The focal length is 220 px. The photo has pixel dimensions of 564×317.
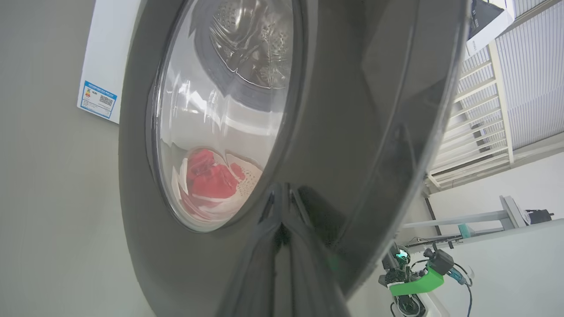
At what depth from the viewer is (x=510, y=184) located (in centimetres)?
207.8

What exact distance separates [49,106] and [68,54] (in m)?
0.210

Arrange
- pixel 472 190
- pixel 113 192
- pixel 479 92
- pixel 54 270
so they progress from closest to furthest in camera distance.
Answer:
pixel 54 270 < pixel 113 192 < pixel 479 92 < pixel 472 190

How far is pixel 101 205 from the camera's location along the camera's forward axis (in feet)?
1.787

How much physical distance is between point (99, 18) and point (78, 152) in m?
0.370

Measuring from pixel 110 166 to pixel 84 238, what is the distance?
0.205 meters

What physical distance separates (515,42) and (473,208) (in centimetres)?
157.6

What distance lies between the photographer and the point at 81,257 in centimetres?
47.8

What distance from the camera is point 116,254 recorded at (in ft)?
1.726

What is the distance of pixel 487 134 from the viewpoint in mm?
2011

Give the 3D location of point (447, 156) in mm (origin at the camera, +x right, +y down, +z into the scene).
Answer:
(1836, -160, 2370)

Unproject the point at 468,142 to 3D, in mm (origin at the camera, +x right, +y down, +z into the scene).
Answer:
(1915, -297, 2182)

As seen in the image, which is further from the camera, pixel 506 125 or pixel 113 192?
pixel 506 125

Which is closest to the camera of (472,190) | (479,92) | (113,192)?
(113,192)

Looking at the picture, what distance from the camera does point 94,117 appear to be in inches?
24.05

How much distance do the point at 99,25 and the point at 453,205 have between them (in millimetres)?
2994

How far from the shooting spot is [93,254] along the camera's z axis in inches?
19.45

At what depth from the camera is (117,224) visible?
0.555 metres

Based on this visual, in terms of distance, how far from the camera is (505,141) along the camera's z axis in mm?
1994

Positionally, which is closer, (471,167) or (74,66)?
(74,66)

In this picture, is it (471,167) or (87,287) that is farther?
(471,167)

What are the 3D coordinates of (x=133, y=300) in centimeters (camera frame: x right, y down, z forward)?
(-37.4, 32.1, 51.0)

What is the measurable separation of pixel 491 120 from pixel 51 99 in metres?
2.854
